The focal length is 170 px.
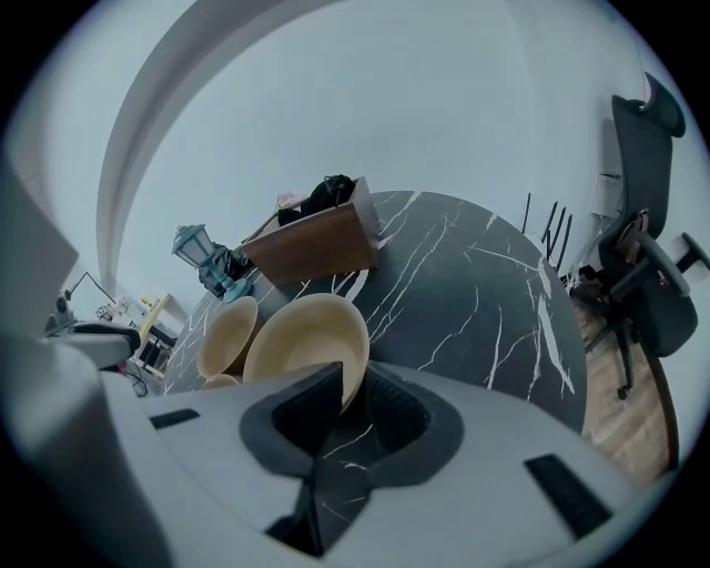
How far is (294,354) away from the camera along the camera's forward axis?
0.153 meters

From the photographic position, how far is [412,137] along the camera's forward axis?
1.242 ft

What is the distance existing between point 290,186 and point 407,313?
1.799 ft

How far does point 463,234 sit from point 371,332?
190 mm

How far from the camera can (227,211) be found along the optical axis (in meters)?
0.544

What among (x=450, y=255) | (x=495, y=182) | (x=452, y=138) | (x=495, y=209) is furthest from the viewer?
(x=495, y=209)

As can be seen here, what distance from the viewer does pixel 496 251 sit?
0.172 metres

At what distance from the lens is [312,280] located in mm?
267

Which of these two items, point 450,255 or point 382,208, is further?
point 382,208

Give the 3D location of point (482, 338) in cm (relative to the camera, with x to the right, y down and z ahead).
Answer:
(10.9, 4.9, 12.0)

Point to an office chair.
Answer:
(643, 267)

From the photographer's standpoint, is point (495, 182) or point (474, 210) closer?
point (474, 210)

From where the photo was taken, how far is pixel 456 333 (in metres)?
0.133

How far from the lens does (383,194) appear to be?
42.9 cm

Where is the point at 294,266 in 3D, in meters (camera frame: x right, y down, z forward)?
(-0.094, -0.023, 0.251)

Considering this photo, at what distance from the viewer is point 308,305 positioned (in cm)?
15.2

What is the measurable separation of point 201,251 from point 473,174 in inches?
29.84
